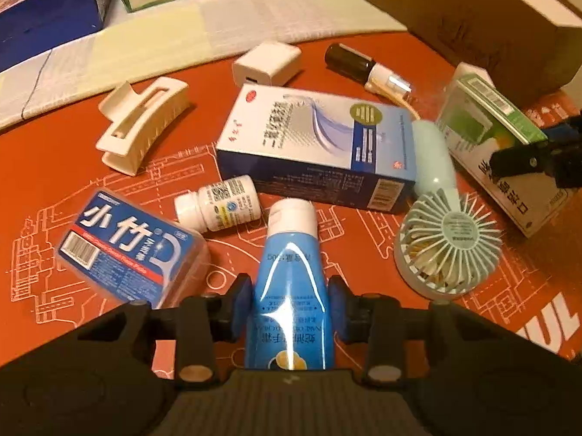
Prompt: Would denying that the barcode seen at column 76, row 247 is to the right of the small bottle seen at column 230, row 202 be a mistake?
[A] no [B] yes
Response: [A]

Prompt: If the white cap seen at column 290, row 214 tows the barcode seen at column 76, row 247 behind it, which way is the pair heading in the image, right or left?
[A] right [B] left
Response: [A]

